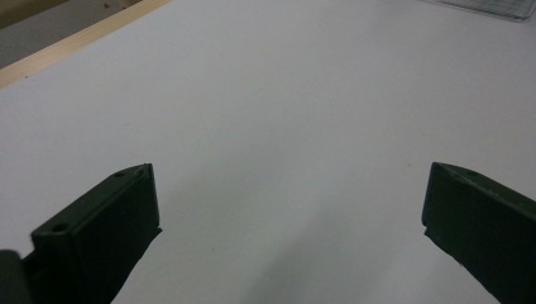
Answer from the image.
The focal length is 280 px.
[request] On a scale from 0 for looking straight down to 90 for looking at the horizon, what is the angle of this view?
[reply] approx. 37 degrees
